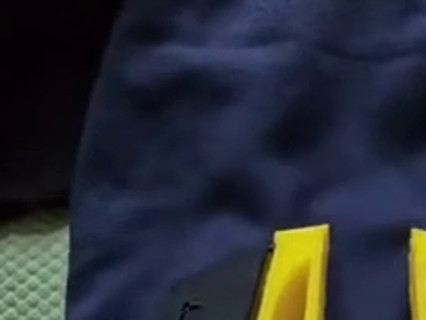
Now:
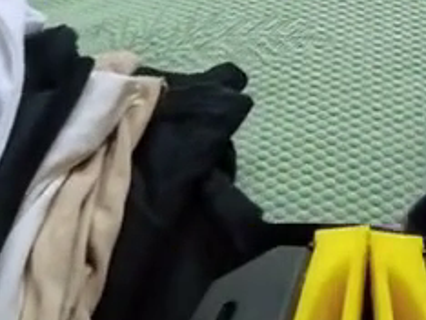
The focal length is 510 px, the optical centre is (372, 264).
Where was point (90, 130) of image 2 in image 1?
out of view
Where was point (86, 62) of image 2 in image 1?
out of view
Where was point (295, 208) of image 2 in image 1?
out of view
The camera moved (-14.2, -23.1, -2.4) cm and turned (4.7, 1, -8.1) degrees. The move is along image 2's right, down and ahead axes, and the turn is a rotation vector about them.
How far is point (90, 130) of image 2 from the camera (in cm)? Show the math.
Match in image 1: out of view, so can't triangulate
Depth by eye ≈ 27.6 cm
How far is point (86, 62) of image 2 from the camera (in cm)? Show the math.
Match in image 1: out of view, so can't triangulate
Depth by eye ≈ 27.8 cm
